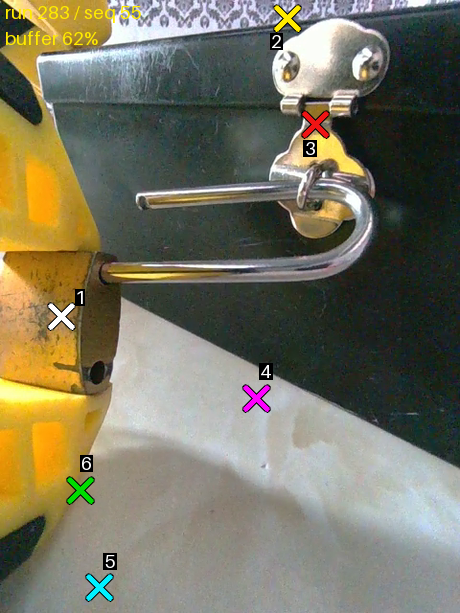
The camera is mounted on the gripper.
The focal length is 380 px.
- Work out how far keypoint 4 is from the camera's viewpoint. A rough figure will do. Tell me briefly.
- 4 inches from the camera.
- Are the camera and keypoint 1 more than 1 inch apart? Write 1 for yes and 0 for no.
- 1
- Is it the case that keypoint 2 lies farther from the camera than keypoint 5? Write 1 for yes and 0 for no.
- 1
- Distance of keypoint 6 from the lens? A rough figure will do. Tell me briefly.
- That's 3 inches.
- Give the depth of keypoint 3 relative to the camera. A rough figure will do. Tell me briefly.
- Keypoint 3 sits about 3 inches away.
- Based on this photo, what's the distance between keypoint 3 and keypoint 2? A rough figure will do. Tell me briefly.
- Straight line: 25 inches.
